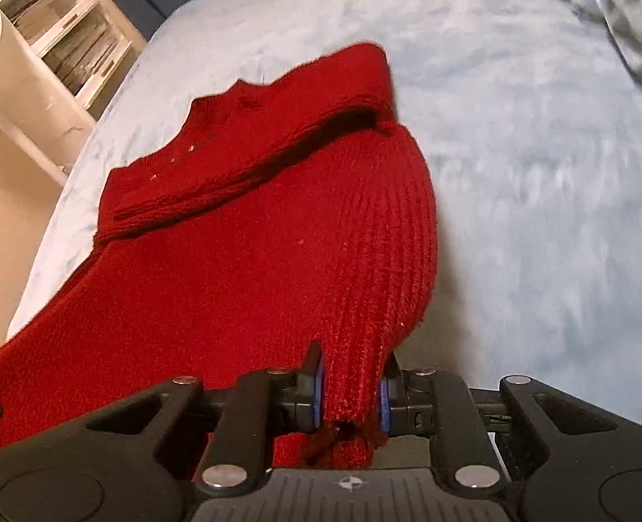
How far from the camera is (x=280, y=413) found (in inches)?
3.62

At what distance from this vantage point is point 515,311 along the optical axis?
28.8 centimetres

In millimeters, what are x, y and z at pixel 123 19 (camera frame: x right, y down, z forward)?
(-757, -885, 1297)

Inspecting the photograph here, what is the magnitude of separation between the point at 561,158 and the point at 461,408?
0.343m

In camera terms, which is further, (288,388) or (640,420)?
(640,420)

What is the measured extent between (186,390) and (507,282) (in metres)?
0.275

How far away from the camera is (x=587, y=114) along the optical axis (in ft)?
1.140

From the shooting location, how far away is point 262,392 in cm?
8.9

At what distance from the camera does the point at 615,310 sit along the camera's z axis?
0.251 metres

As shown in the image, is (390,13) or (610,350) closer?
(610,350)

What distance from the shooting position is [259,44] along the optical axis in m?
0.768

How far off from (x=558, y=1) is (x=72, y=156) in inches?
54.72

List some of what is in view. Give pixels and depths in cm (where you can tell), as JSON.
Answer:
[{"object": "cover", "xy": [557, 187], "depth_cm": 32.4}, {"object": "sweater", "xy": [264, 255]}]

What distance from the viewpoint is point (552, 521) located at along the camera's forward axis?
0.142ft

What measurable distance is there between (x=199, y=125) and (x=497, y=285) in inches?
18.11

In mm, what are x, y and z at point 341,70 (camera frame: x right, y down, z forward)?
(22, -229, 480)

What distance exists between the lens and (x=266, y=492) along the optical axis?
56 mm
